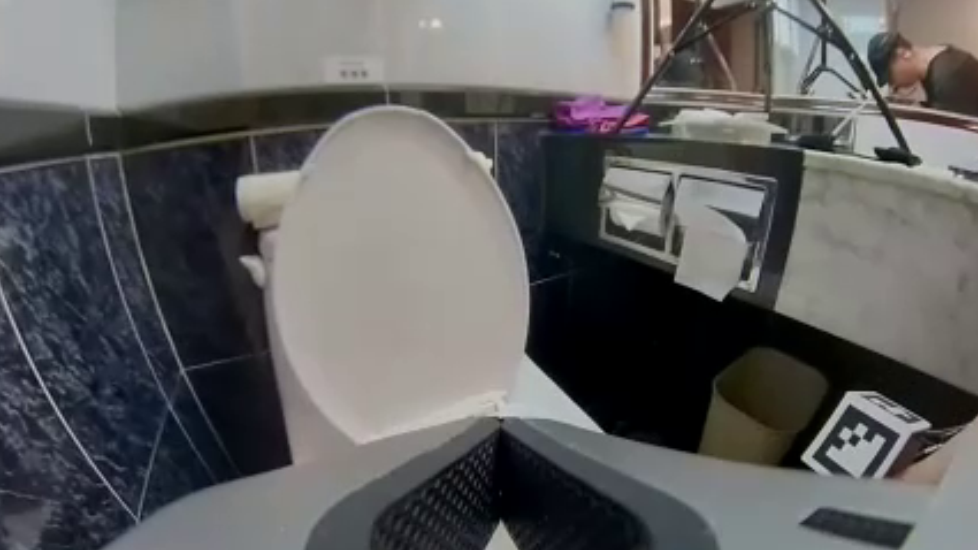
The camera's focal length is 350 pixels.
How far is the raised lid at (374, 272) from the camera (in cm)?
47.7
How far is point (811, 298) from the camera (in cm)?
36.8
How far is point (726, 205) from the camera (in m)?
0.453
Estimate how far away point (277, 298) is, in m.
0.369
